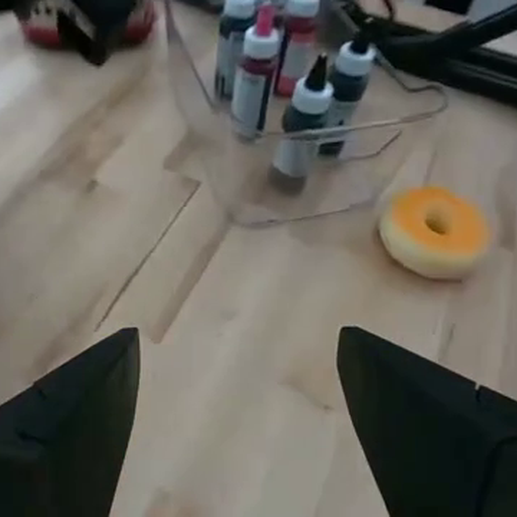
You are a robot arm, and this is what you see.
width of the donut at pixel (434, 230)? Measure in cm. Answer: 7.8 cm.
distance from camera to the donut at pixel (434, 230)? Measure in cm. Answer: 38.0 cm.
